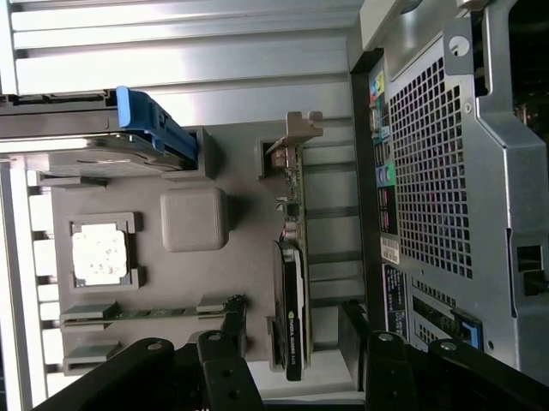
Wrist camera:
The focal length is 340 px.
The distance from the camera to the gpu at 292,290 is 21.7 centimeters.
The camera sees the spot at pixel 323,330 at a depth of 30.1 centimeters.
From the viewpoint of this photo, the spot at pixel 413,34 is 21.1 centimeters away.
Measured from the camera, the spot at pixel 249,81 is 29.4 centimeters away.
The spot at pixel 28,56 appears at a camera distance of 29.4 centimeters.
The spot at pixel 515,32 appears at a camera distance of 27.6 centimeters.
